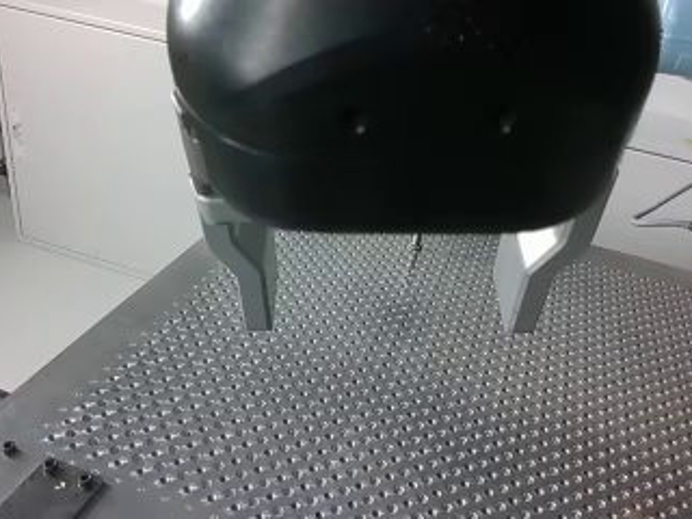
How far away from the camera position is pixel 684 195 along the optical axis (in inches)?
52.54

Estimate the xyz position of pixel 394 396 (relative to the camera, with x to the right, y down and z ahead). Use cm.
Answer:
(4.6, 13.1, 62.2)

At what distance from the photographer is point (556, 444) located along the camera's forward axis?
1.967ft

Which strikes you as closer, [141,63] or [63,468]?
[63,468]

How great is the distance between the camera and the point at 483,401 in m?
0.635

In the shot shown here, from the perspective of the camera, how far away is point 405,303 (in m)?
0.767

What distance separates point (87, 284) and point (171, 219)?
0.367m

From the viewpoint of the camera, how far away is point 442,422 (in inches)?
23.63

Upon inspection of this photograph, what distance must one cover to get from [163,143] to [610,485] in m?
1.441

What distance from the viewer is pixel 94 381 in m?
0.578

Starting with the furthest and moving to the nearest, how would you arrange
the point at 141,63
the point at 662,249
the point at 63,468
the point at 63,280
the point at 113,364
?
1. the point at 63,280
2. the point at 141,63
3. the point at 662,249
4. the point at 113,364
5. the point at 63,468

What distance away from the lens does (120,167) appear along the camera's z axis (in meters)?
1.802

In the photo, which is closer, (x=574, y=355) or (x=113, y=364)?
(x=113, y=364)

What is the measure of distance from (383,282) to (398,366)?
0.527ft

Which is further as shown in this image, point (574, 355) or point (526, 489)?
point (574, 355)

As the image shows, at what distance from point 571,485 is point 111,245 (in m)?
1.659

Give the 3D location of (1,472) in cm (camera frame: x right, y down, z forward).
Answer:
(-25.5, 15.8, 48.2)

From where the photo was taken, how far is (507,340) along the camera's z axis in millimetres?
732

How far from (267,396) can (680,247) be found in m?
1.147

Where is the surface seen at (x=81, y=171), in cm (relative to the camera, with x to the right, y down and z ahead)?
(-74.4, -24.6, 185.6)

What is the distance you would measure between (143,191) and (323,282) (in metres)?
1.179

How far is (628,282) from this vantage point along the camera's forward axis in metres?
0.896

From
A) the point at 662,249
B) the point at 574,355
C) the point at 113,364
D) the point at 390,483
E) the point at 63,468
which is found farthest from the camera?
the point at 662,249
